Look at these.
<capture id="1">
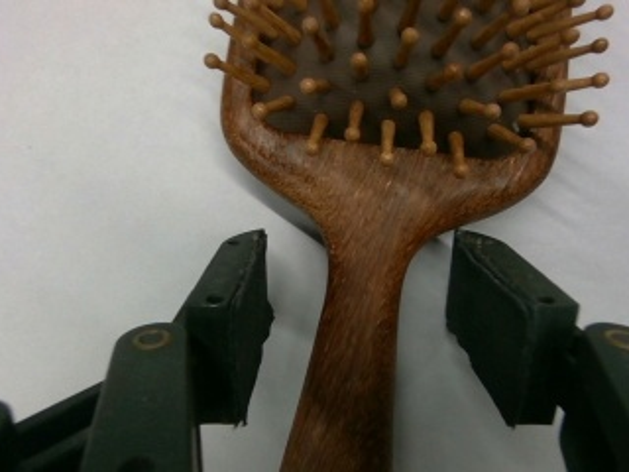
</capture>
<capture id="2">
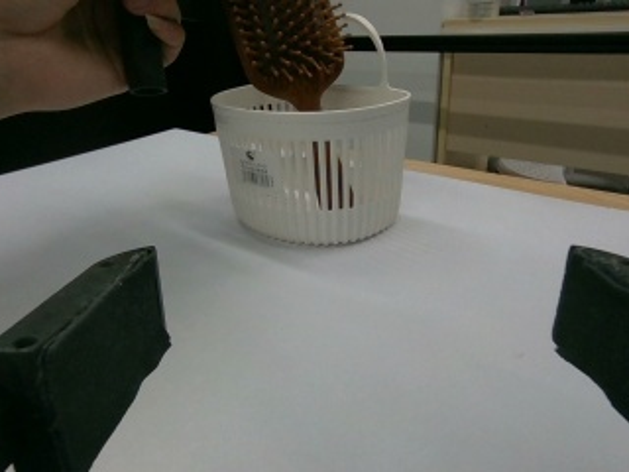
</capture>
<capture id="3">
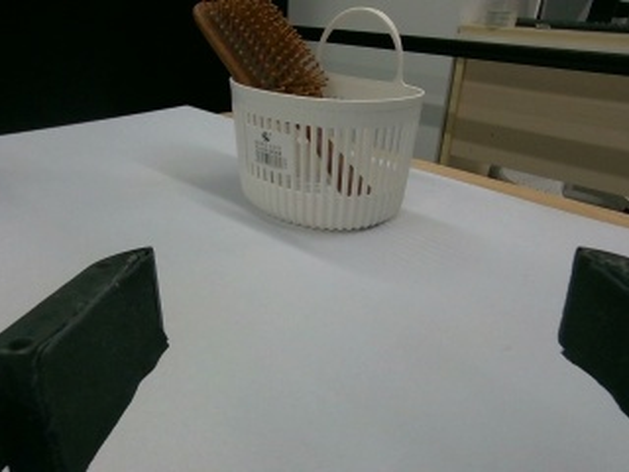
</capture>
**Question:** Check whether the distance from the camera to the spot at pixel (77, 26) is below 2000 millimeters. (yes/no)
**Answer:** yes

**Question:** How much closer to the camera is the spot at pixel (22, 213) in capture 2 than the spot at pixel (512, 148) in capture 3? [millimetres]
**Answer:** 966 millimeters

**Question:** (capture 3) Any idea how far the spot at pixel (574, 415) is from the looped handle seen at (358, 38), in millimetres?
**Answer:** 1244 millimeters

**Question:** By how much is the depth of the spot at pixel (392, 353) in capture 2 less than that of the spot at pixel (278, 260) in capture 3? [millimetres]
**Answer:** 77 millimeters

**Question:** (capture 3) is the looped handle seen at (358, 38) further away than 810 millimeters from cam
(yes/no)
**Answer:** yes

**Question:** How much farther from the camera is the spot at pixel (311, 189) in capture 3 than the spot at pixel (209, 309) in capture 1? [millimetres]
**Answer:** 249 millimeters

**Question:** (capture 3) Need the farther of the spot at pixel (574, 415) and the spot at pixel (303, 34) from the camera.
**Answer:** the spot at pixel (303, 34)

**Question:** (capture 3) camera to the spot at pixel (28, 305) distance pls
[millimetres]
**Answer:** 243 millimeters

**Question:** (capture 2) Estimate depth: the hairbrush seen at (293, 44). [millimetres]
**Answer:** 320 millimeters

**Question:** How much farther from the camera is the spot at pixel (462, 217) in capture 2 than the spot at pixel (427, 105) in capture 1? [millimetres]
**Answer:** 271 millimeters

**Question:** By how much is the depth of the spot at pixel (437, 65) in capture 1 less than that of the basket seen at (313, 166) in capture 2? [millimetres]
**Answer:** 201 millimeters

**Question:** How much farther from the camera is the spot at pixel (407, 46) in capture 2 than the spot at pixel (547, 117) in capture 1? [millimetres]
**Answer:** 1050 millimeters

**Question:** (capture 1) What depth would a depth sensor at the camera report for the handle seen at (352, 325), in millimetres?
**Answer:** 99 millimeters

